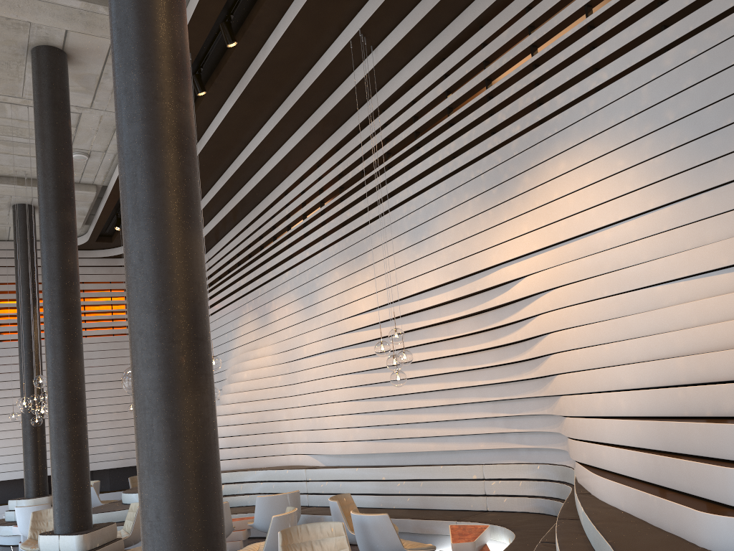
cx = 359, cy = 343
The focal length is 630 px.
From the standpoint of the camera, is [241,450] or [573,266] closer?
[573,266]

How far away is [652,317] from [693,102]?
146 centimetres

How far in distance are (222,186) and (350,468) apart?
5.25 metres

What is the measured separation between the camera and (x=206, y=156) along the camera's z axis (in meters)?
9.77

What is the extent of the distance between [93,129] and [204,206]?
2.48 metres

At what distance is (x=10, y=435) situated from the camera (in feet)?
45.7

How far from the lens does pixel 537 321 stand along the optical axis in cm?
561

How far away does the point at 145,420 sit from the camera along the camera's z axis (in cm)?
282

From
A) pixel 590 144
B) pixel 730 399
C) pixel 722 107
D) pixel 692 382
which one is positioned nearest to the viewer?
pixel 730 399

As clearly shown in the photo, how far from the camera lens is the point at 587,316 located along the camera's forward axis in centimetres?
503

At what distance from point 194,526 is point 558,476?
15.2ft

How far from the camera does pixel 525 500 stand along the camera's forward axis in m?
6.88

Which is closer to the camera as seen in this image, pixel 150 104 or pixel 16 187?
pixel 150 104

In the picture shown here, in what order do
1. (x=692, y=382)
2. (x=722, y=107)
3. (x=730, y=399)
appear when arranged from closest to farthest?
(x=730, y=399)
(x=692, y=382)
(x=722, y=107)

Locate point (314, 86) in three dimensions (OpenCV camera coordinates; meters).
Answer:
(-0.55, -3.11, 7.65)

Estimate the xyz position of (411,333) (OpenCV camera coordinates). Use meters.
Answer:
(0.61, -0.13, 7.40)

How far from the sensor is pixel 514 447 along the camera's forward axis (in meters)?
6.92

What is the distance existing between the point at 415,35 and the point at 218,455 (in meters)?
5.25

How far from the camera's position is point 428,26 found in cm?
635

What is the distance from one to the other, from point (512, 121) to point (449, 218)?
3.64 feet

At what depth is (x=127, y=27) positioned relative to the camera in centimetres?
300

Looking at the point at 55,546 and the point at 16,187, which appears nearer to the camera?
the point at 55,546

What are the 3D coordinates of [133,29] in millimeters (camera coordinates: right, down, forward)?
(-1070, -1490, 2993)
